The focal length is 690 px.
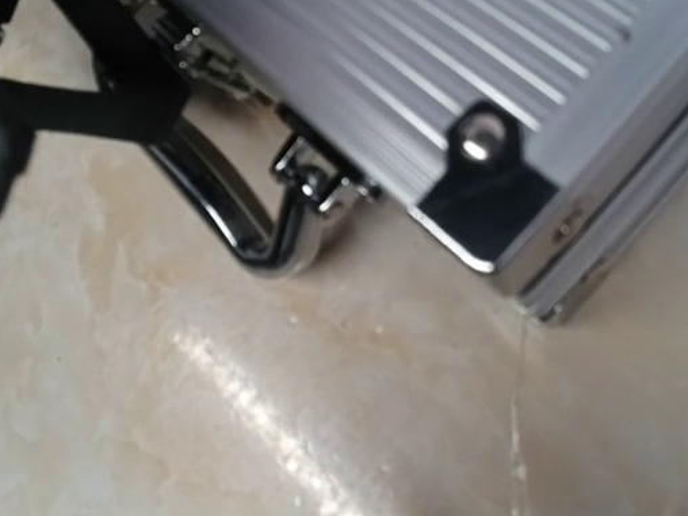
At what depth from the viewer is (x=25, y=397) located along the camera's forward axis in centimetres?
20.5

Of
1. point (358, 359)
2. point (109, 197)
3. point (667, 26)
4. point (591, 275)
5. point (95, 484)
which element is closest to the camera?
point (667, 26)

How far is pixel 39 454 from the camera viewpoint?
7.81 inches

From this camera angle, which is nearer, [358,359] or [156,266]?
[358,359]

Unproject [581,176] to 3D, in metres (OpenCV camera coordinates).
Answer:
(0.031, -0.011, 0.088)

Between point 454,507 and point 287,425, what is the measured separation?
0.045 meters

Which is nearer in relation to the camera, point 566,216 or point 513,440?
point 566,216

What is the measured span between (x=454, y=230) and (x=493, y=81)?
0.071 ft

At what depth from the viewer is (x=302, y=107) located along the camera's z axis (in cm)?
10.6

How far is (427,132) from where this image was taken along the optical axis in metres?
0.096

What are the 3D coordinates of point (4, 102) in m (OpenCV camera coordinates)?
(-0.044, -0.020, 0.082)

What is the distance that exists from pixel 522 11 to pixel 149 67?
95 mm

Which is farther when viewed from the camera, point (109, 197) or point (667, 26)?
point (109, 197)

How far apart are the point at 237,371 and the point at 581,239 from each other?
99mm

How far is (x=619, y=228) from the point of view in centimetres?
11.6

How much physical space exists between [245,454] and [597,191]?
112mm

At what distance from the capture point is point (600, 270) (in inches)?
5.24

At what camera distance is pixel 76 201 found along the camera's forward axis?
213mm

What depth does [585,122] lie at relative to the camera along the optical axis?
88mm

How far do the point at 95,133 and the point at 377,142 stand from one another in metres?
0.091

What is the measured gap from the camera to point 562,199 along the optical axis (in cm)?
8.9

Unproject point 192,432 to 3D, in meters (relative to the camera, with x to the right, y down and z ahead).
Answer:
(-0.040, 0.046, 0.177)

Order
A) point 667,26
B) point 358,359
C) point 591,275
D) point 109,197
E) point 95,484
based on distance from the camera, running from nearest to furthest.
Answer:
point 667,26, point 591,275, point 358,359, point 95,484, point 109,197
